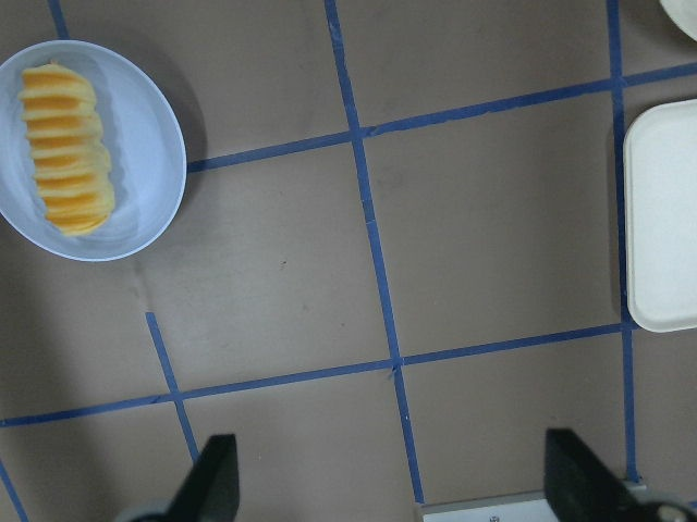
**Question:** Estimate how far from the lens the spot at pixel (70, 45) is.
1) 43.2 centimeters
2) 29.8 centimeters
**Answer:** 1

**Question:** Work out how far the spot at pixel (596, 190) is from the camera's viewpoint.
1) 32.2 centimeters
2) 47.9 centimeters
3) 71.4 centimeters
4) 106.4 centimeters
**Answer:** 2

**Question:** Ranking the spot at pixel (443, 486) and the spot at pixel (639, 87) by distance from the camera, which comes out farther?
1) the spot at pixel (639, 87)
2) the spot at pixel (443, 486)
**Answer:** 2

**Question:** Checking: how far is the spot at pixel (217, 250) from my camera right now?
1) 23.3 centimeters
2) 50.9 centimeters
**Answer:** 2

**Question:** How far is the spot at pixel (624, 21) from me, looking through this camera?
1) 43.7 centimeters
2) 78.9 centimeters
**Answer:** 1

